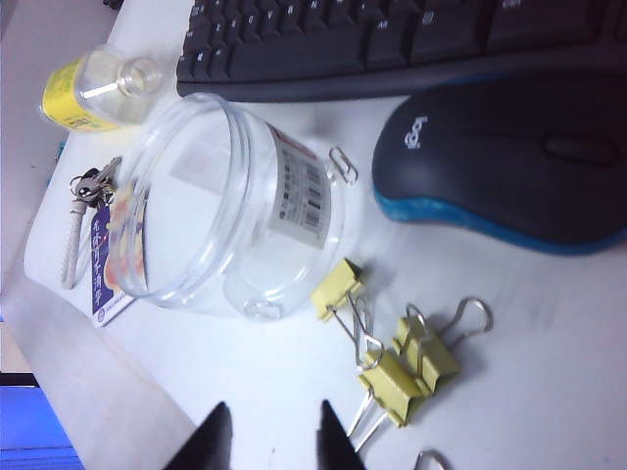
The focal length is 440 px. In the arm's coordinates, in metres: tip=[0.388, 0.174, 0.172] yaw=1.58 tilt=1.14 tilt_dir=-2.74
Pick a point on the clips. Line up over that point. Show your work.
Clips: at (397, 366)
Spot straight below the gripper: (456, 427)
Gap right in the picture ≈ -0.016 m
Gap up in the picture ≈ 0.020 m
Picture right, in the arm's axes = (cos(yaw), sin(yaw)) = (cos(1.58), sin(1.58)) = (-0.009, 1.000)
Picture up, in the arm's axes = (-sin(yaw), cos(yaw)) = (-1.000, -0.009)
Move = gap right × picture right + gap up × picture up = -0.016 × (-0.009, 1.000) + 0.020 × (-1.000, -0.009) = (-0.020, -0.016) m
New position = tip + move = (0.388, 0.174) + (-0.020, -0.016) = (0.368, 0.158) m
Distance to move = √((-0.020)² + (-0.016)²) = 0.026 m
Lined up before moving (within 0.02 m)? 0.026 ≥ 0.02, so no
